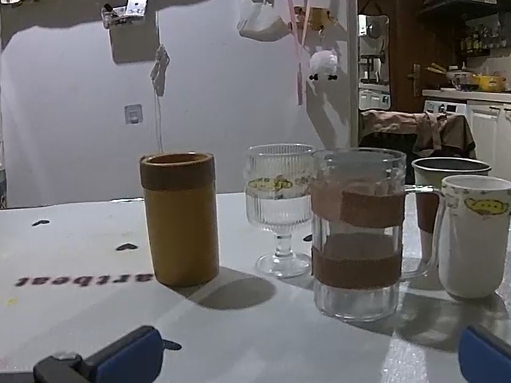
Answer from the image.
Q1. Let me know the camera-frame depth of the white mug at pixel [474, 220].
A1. From the lens, the white mug at pixel [474, 220] is about 0.345 metres away.

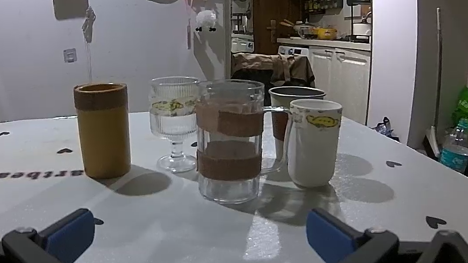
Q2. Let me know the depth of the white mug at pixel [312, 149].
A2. From the lens, the white mug at pixel [312, 149] is about 0.355 metres away.

